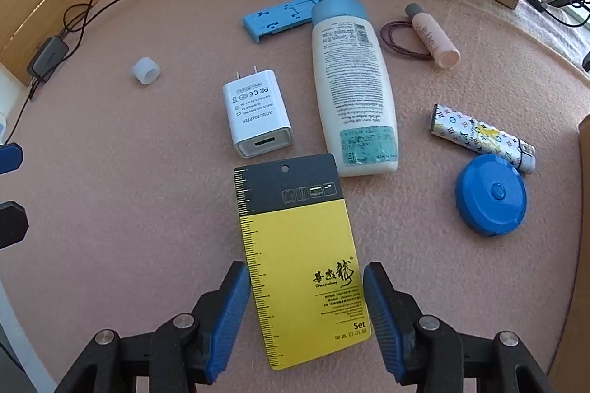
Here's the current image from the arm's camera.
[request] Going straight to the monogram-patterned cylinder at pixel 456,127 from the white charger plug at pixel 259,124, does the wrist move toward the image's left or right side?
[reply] right
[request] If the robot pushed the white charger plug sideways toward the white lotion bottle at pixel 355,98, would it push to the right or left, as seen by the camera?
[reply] right
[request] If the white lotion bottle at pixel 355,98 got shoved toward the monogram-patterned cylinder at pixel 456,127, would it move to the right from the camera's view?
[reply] yes
